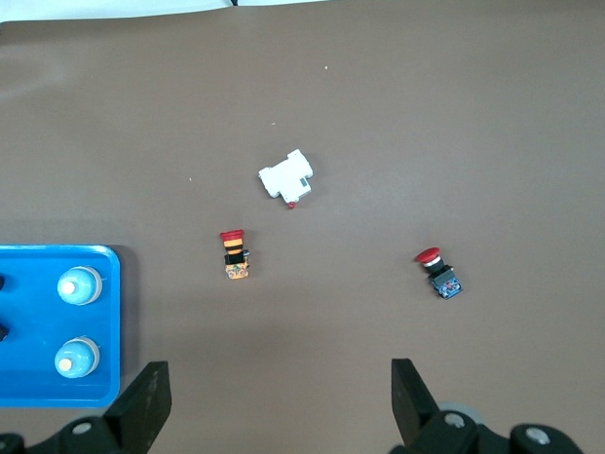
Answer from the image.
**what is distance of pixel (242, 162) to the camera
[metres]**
0.630 m.

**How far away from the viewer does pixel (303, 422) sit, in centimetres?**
61.5 cm.

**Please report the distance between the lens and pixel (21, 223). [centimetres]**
64.5 cm.

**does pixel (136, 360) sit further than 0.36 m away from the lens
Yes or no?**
Yes.

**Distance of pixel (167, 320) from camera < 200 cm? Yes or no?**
Yes.

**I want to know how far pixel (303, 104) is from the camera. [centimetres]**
62.8 cm.

